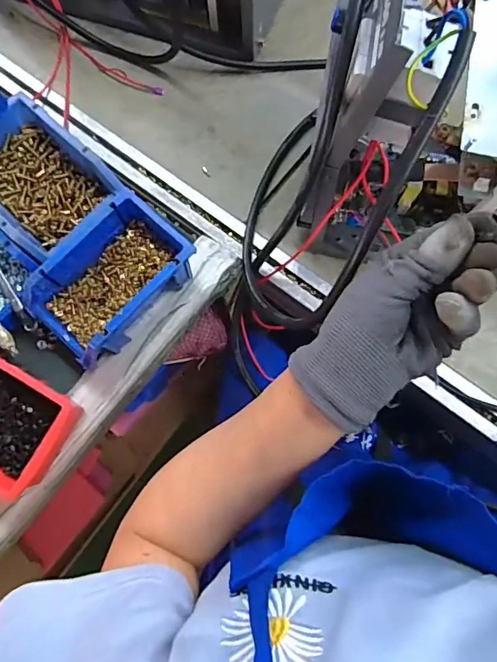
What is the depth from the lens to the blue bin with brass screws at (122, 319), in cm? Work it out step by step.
Edge pixels: (164, 219), (52, 334)
True size parallel to the image plane ≈ 16.9 cm
Size in the image = √((164 − 52)² + (334 − 219)²) = 161 px
Focal length ≈ 460 px
Distance from the camera = focal length × true size / size in the image = 460 × 16.9 / 161 = 48.3 cm
